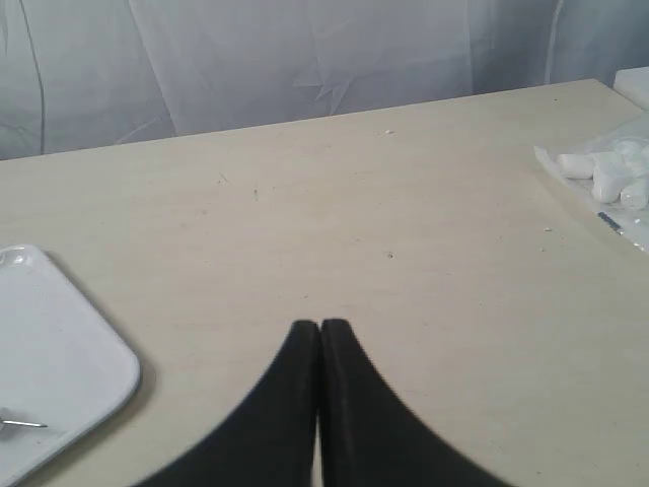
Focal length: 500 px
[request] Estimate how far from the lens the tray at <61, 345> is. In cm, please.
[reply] 37.2cm.
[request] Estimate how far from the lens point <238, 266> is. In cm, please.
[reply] 42.6cm.
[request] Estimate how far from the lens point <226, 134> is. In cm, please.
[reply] 66.7cm.
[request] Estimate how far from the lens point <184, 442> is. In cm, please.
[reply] 29.6cm.
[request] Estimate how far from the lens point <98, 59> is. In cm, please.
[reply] 74.1cm.
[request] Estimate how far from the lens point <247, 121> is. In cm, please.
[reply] 79.3cm.
